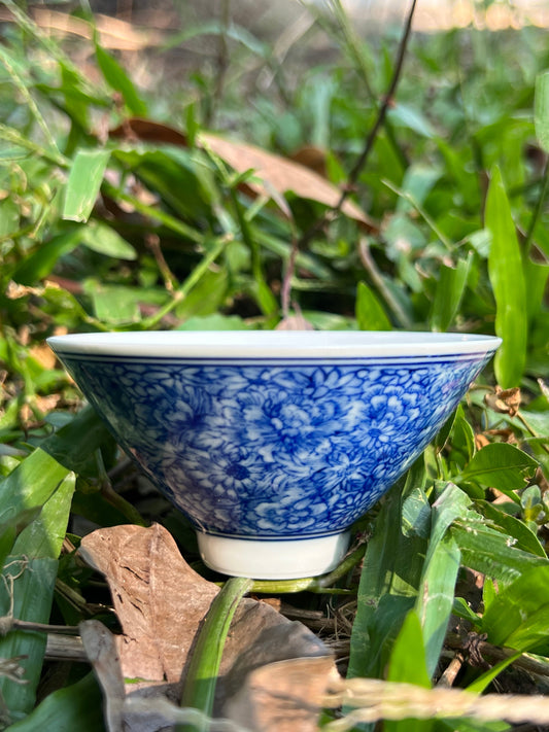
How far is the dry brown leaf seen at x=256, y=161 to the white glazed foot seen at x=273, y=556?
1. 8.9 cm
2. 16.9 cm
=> 2
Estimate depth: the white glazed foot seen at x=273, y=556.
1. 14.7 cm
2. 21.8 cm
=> 2
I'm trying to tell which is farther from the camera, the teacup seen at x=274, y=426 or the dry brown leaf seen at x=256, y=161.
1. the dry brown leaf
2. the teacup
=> 1
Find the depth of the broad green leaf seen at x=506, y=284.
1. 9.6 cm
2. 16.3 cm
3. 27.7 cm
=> 3
